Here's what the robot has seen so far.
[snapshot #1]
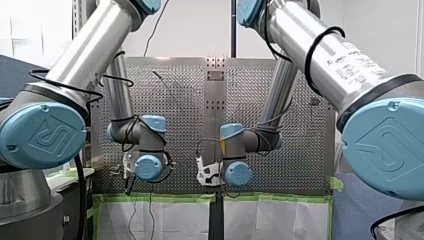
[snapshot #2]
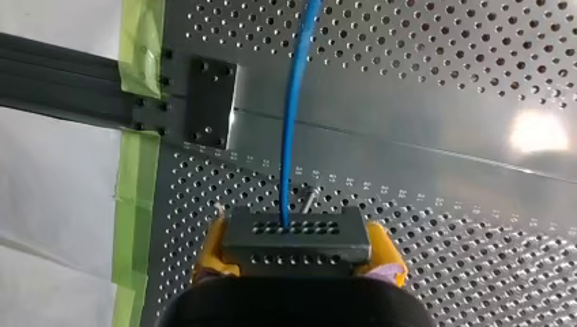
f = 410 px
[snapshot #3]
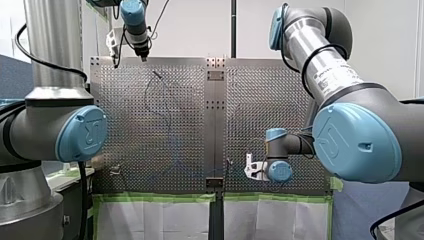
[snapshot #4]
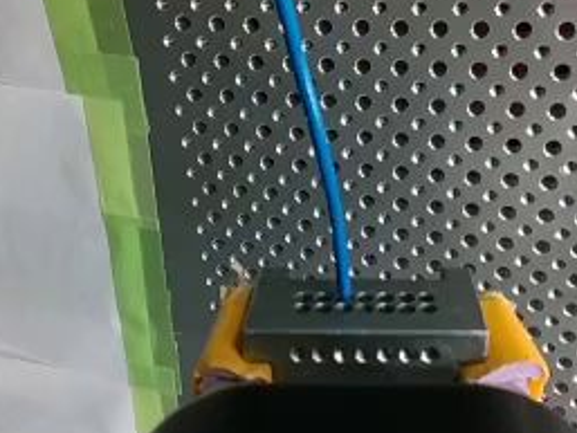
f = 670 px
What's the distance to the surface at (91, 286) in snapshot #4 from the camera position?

I'd say 19.9 inches.

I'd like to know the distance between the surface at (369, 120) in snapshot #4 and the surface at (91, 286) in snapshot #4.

roughly 10.0 inches

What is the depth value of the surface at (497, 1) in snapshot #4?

Its depth is about 12.5 inches.

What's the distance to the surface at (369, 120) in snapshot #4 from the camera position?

Its depth is about 14.5 inches.

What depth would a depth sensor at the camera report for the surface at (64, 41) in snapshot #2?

Close to 19.2 inches.

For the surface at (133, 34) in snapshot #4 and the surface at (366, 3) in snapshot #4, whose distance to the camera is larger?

The surface at (133, 34) in snapshot #4, by depth.

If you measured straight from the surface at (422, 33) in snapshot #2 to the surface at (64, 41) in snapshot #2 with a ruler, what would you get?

The distance is about 16.1 inches.

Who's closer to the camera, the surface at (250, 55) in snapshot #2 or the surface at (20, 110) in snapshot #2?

The nearer one is the surface at (250, 55) in snapshot #2.

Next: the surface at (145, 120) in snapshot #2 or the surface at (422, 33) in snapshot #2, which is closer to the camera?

The surface at (422, 33) in snapshot #2 is closest.

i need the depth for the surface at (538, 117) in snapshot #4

Close to 13.3 inches.

